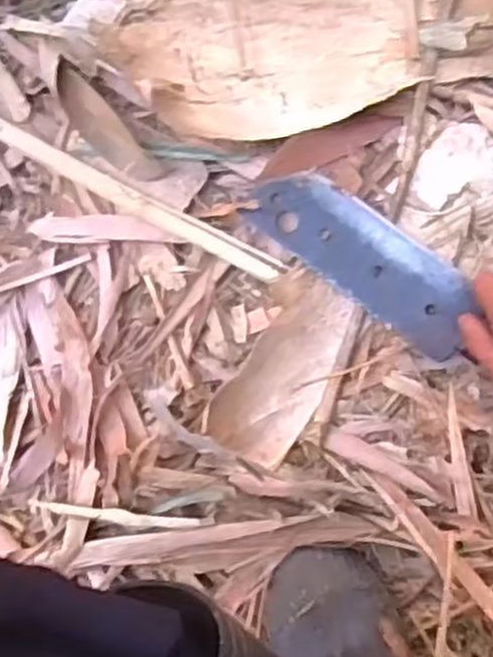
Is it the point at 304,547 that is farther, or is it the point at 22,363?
the point at 22,363

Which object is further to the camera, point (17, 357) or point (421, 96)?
point (17, 357)

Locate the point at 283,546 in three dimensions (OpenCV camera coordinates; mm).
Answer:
(29, 171, 627)

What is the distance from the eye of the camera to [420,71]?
0.665 meters

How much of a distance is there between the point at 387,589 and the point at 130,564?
210 millimetres

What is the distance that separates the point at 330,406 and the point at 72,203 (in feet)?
0.991

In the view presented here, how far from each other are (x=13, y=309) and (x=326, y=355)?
29.8 cm

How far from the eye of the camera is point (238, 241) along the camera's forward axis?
687 millimetres

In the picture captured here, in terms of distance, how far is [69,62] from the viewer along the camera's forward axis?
71.3 cm

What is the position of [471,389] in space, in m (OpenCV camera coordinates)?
(0.181, 0.049, 0.639)

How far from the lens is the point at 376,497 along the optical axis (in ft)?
2.042

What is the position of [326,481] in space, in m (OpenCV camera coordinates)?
(0.062, 0.120, 0.625)

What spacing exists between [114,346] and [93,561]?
0.600 ft

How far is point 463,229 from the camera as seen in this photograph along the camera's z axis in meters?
0.644

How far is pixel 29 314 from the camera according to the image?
73.2 centimetres

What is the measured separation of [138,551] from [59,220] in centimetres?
29.9

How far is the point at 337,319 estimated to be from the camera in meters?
0.658

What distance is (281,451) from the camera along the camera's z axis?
0.654m

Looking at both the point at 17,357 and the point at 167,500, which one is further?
the point at 17,357

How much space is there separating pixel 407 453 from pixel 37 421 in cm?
32.3

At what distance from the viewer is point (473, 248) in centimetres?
64.3
